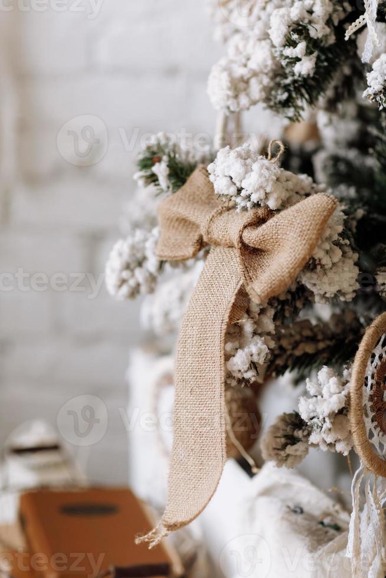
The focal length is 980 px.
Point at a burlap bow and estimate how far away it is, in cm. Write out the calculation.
Position in the image: (212, 311)
Opposite edges: (153, 544), (248, 211)
Span in pixels = sqrt((248 - 153)^2 + (544 - 211)^2) = 346 px
Real span ≈ 31.0 cm
Distance = focal length * real span / span in pixels = 980 * 31.0 / 346 = 87.8 cm
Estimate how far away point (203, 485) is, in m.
0.862
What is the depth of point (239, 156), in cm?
86.8
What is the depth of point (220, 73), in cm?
97.6
